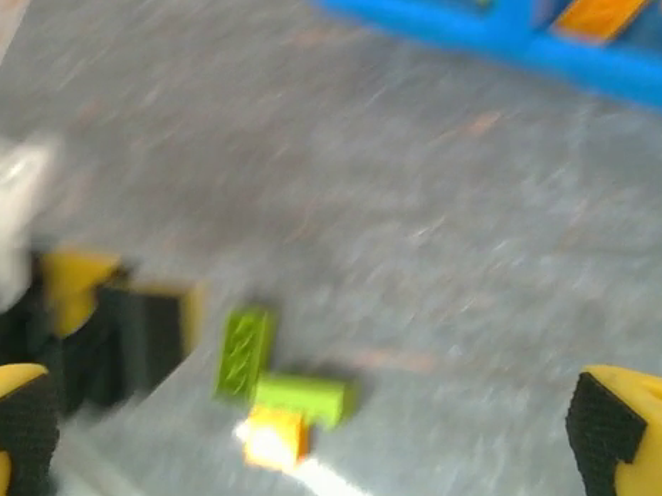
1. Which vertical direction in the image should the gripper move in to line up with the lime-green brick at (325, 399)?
Down
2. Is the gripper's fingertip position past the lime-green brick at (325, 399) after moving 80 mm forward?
No
